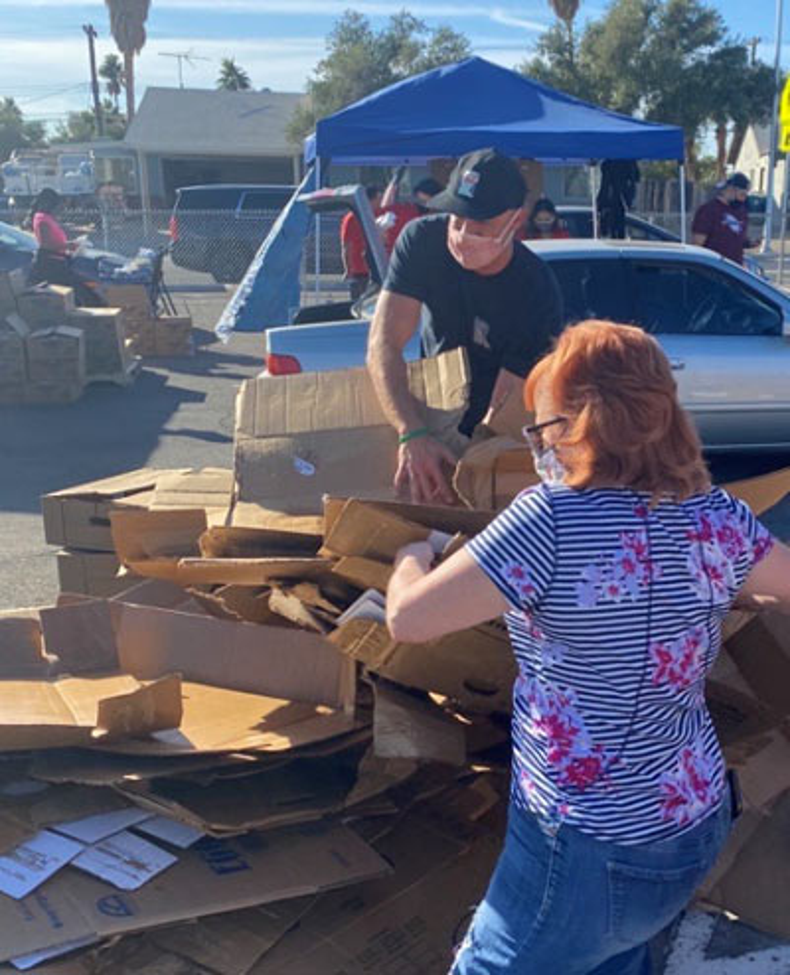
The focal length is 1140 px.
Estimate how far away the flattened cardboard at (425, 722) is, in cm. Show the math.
Endpoints: (372, 726), (465, 726)
Actual size: about 21.8 cm
Size in the image = 465 - 372 = 93 px
Depth = focal length * actual size / size in the image = 1140 * 21.8 / 93 = 267.2 cm
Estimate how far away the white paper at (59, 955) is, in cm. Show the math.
Endpoints: (10, 968), (98, 940)
Actual size: about 19.6 cm
Size in the image = sqrt((98 - 10)^2 + (968 - 940)^2) = 92 px
Depth = focal length * actual size / size in the image = 1140 * 19.6 / 92 = 242.9 cm
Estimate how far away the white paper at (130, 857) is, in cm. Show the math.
Endpoints: (71, 863), (177, 858)
Actual size: about 24.4 cm
Size in the image = sqrt((177 - 71)^2 + (863 - 858)^2) = 106 px
Depth = focal length * actual size / size in the image = 1140 * 24.4 / 106 = 262.4 cm
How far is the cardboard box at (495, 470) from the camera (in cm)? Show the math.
Endpoints: (453, 478), (537, 478)
Actual size: about 21.5 cm
Size in the image = 537 - 453 = 84 px
Depth = focal length * actual size / size in the image = 1140 * 21.5 / 84 = 291.8 cm
